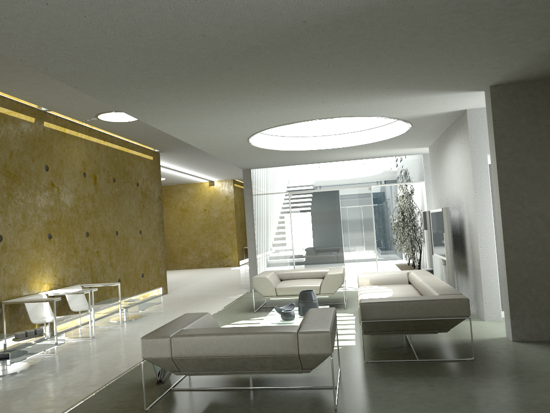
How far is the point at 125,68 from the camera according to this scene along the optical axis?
382cm

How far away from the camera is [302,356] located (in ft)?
11.5

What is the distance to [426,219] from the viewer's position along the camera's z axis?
28.3 feet

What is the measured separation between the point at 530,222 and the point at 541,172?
1.73 ft

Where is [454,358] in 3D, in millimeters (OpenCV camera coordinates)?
(1703, 1438, 4515)

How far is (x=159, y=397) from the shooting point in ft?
12.9

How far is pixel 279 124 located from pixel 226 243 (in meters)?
12.1

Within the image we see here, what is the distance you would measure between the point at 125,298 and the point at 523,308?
6.19 metres

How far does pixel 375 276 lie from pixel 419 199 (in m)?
4.59

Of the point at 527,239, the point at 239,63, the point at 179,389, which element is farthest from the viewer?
the point at 527,239

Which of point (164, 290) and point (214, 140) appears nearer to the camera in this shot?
point (214, 140)

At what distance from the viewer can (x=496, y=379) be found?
3857 mm

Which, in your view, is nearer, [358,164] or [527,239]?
[527,239]

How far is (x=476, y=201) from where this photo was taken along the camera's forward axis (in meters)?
6.06

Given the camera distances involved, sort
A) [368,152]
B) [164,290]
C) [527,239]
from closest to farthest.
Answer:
[527,239]
[368,152]
[164,290]

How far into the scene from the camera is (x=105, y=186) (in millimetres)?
8656

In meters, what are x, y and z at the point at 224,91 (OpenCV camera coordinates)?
(-0.49, -1.12, 4.64)

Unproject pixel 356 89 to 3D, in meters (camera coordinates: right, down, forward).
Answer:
(0.84, -1.20, 4.88)

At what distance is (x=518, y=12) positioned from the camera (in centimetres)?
326

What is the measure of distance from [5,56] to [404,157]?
7595mm

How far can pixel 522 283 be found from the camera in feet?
16.3

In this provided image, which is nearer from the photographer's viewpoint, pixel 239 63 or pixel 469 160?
pixel 239 63

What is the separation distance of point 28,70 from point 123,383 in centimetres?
359
